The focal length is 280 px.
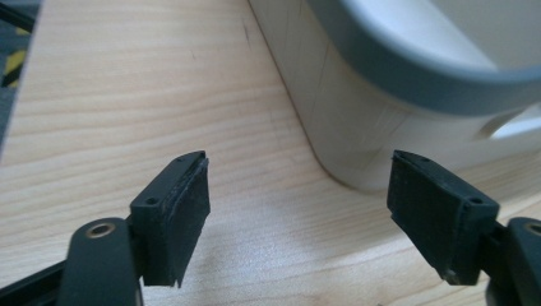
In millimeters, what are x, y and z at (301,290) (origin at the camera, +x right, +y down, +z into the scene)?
(14, 61, 122)

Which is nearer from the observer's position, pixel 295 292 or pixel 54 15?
pixel 295 292

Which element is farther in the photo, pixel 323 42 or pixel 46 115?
pixel 46 115

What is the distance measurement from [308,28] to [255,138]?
0.067 m

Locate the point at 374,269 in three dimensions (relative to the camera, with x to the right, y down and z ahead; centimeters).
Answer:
(4.9, 5.5, 13.0)

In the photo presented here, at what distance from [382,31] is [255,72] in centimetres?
12.5

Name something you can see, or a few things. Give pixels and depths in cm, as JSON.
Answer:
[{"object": "bin", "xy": [407, 83], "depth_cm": 7.9}]

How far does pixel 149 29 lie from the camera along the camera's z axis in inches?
8.25

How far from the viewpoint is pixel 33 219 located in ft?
0.418

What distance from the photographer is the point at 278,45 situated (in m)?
0.179

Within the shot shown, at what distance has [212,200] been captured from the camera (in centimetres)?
14.2

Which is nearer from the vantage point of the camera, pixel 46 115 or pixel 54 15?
pixel 46 115

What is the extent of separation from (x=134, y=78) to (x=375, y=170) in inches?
6.25

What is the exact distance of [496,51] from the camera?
217mm

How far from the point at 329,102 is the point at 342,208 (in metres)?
0.058

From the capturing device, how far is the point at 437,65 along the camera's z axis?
2.93 inches

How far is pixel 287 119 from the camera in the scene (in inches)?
6.91

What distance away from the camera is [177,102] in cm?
17.4
